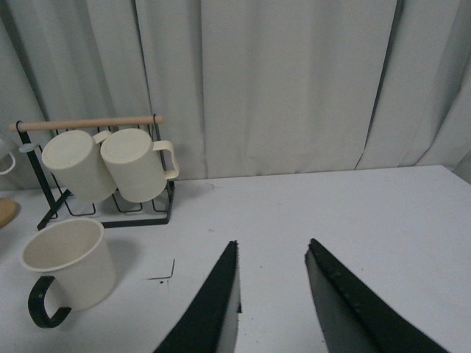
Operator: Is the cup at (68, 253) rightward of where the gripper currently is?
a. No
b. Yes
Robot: a.
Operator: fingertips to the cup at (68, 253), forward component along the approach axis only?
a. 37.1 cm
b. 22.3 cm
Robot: b.
